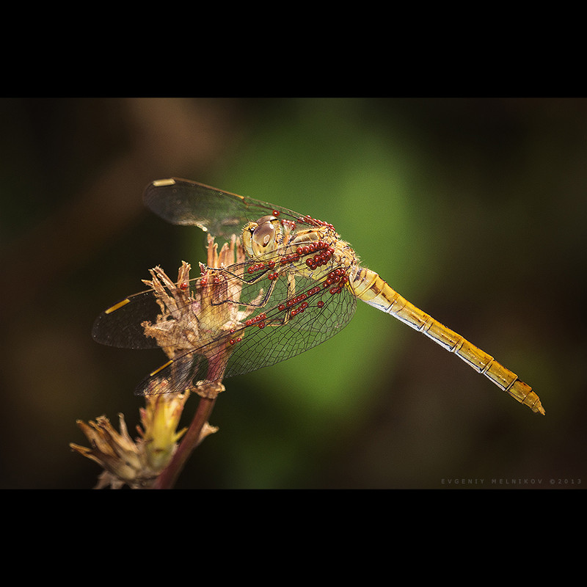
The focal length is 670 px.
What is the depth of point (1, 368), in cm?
8.3
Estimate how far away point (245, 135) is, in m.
0.082
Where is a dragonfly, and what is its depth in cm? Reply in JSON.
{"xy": [261, 296], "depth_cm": 7.5}
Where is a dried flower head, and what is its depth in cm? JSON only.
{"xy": [140, 449], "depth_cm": 7.0}
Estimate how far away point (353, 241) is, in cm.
8.0
